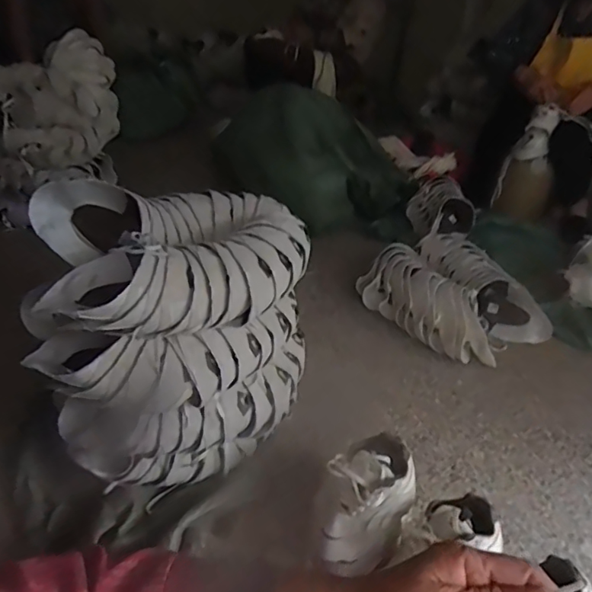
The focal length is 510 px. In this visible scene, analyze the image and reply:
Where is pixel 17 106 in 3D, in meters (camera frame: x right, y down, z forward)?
(-0.899, -0.612, 1.636)

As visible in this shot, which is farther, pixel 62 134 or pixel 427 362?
pixel 62 134

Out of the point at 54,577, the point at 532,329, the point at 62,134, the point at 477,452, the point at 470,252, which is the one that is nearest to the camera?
the point at 54,577

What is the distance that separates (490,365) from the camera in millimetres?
1312

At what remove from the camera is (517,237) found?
5.913 feet

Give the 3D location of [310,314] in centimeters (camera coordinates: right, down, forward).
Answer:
(4.2, 5.3, 146.9)

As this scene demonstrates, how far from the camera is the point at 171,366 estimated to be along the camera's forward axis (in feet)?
2.722

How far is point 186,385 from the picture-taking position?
0.826m

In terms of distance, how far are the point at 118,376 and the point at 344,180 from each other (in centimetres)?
115.7

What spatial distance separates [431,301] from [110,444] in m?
0.860

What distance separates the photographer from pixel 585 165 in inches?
70.49

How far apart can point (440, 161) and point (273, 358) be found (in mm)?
1405

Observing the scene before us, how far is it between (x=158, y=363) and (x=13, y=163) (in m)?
1.270

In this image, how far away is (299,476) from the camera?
109.5cm

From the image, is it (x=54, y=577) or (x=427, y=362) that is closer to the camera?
(x=54, y=577)

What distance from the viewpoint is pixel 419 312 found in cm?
137.7

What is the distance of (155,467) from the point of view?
0.960 m

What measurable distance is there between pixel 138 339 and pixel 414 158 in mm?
1687

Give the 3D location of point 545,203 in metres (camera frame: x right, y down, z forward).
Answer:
(0.931, -0.343, 1.878)

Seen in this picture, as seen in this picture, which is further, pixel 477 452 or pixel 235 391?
pixel 477 452

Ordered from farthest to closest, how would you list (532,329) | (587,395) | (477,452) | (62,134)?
(62,134) → (532,329) → (587,395) → (477,452)

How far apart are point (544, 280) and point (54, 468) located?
1.513 metres

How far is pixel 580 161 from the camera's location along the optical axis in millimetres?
1787
